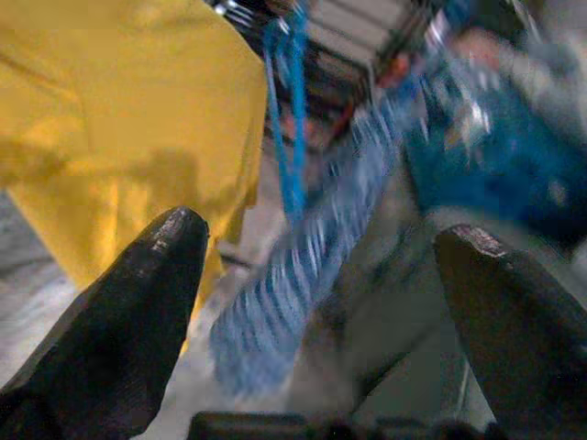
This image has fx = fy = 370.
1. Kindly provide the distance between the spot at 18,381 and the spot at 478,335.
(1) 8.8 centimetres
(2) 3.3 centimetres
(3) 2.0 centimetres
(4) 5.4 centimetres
1
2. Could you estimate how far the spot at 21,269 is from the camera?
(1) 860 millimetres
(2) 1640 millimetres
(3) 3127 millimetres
1
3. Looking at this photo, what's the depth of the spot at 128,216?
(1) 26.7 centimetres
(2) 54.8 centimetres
2
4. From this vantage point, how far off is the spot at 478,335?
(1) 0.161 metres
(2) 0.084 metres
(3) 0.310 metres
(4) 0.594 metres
2
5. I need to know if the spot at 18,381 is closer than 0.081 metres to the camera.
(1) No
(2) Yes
2
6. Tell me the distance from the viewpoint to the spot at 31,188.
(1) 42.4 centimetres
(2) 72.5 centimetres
1
